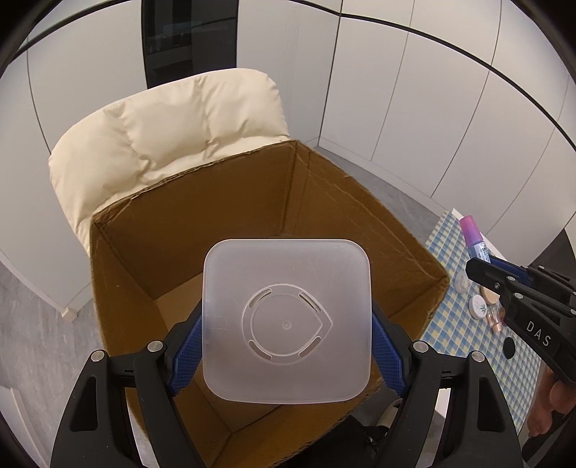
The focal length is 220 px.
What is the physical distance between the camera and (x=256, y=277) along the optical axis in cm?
9.8

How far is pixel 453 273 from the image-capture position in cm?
39.0

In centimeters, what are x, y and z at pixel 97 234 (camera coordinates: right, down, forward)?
(-20.7, -1.0, 17.6)

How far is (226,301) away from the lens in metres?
0.096

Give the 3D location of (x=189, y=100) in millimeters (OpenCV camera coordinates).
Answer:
(-192, -282, 339)

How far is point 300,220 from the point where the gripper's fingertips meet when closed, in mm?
269

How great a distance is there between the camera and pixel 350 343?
92 millimetres

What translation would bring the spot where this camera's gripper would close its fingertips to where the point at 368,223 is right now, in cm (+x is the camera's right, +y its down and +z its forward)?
(10.2, -6.0, 12.9)

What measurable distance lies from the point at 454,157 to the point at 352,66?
80.0cm

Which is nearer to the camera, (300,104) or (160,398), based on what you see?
(160,398)

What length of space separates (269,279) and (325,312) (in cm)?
3.0

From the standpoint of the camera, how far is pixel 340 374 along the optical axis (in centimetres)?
8.9

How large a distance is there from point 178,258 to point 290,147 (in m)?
0.235

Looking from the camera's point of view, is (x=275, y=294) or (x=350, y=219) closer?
(x=275, y=294)

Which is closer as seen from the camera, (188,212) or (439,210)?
(188,212)

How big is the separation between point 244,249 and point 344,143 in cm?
152.7

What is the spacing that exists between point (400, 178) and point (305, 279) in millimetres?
1437

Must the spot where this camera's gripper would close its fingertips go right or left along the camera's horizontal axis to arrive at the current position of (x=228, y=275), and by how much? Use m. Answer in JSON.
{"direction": "left", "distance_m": 0.026}

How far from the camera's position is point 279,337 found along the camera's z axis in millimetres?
93

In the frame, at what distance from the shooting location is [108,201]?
0.292m

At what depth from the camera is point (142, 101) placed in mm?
284

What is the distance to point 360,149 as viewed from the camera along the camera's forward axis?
4.372 feet

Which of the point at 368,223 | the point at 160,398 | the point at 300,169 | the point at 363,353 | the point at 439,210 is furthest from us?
the point at 439,210

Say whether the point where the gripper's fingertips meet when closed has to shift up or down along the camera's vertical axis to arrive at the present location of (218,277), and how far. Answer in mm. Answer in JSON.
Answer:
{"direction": "up", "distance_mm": 19}

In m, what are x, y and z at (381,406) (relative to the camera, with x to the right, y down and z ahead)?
(0.363, 0.629, 0.619)

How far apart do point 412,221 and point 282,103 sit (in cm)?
98.7

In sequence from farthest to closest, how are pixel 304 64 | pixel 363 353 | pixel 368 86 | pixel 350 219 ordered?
pixel 368 86
pixel 304 64
pixel 350 219
pixel 363 353
